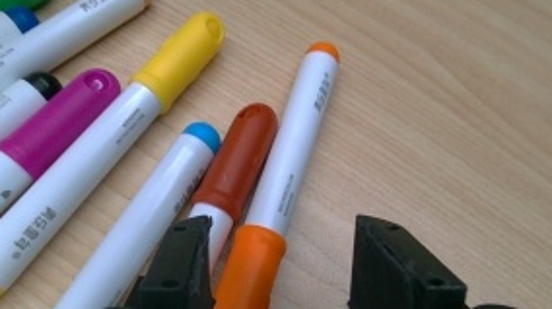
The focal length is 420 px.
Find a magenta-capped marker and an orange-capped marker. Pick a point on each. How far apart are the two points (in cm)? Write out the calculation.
Magenta-capped marker: at (35, 144), depth ≈ 13.6 cm
Orange-capped marker: at (259, 243), depth ≈ 13.1 cm
Gap across the image ≈ 7.9 cm
Depth gap = 13.6 - 13.1 = 0.5 cm
Straight-line distance = √(gap across the image² + depth gap²) = √(7.9² + 0.5²) = 7.9 cm
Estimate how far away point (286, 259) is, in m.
0.15
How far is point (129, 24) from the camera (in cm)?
17.8
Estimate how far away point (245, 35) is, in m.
0.18
